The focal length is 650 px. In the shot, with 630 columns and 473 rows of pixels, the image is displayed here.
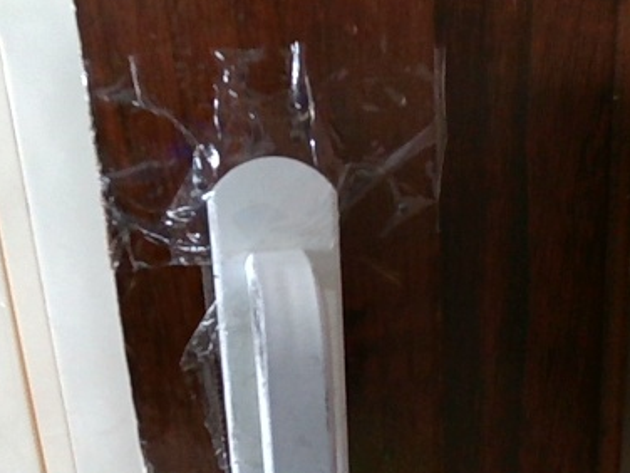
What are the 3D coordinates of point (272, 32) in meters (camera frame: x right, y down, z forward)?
(-0.009, -0.045, 0.148)

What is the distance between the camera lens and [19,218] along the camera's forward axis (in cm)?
24.6

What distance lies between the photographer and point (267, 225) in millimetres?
151

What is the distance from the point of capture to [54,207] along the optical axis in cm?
24.6

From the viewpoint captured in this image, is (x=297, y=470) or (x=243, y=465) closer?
(x=297, y=470)

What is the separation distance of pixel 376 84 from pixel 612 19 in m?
0.145

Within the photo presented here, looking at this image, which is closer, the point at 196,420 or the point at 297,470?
the point at 297,470

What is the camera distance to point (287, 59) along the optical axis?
0.490ft

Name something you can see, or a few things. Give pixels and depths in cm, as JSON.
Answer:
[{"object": "white handle", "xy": [287, 336], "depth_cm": 12.8}]

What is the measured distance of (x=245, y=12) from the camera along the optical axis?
0.147 metres

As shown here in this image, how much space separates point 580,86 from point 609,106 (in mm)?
15

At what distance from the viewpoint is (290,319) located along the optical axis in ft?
0.424

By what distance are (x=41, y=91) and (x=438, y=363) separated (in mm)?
170

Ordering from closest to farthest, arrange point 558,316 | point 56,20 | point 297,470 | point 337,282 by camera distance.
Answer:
point 297,470, point 337,282, point 56,20, point 558,316

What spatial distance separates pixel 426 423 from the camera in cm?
17.1

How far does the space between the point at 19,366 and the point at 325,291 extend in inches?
6.38

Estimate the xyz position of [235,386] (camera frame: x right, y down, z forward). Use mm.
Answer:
(-19, 36, 156)

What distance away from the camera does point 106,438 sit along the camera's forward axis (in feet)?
0.865
